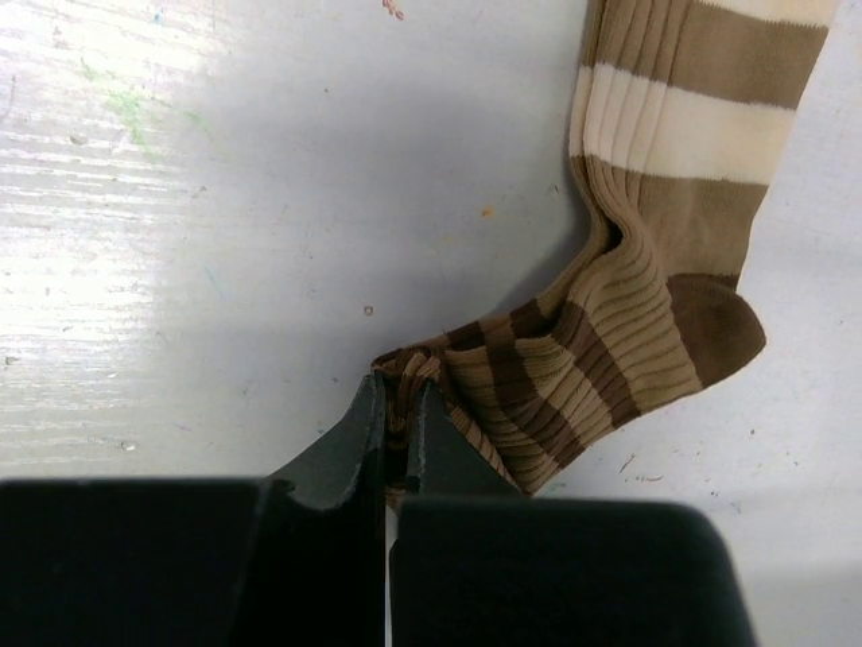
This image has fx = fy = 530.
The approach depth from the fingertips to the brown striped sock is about 6.9 cm.
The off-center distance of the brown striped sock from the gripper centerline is 8.1 cm right.
